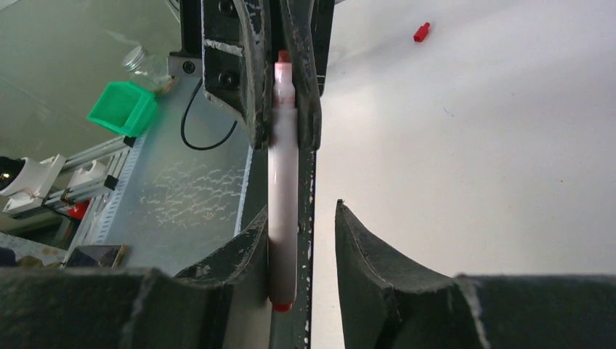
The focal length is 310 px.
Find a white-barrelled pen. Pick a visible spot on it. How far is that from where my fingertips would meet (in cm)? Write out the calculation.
Where the fingertips would meet: pixel (307, 210), depth ≈ 14.9 cm
White-barrelled pen: pixel (283, 150), depth ≈ 9.2 cm
Ahead = object depth - fingertip depth = 9.2 - 14.9 = -5.7 cm
Right of the fingertips ≈ -0.6 cm
Down from the fingertips ≈ -2.4 cm
Total distance = √(ahead² + right² + down²) = √((-5.7)² + (-0.6)² + (-2.4)²) = 6.2 cm
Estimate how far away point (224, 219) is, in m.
0.494
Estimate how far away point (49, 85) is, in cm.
116.7
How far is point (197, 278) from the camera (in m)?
0.066
